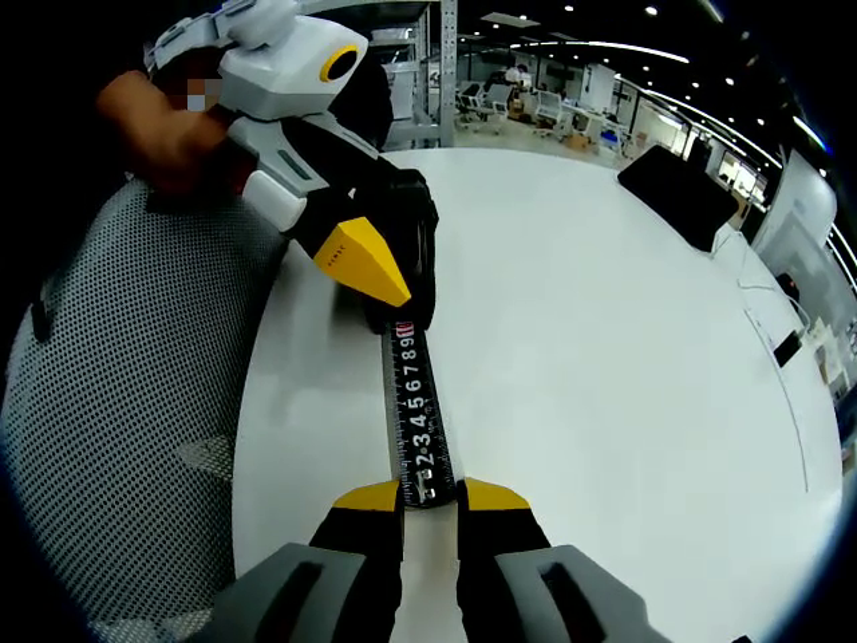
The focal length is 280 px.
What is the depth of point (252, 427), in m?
0.142
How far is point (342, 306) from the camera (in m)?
0.199
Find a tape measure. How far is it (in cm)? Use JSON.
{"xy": [415, 418], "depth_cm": 13.3}
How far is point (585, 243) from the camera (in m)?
0.255
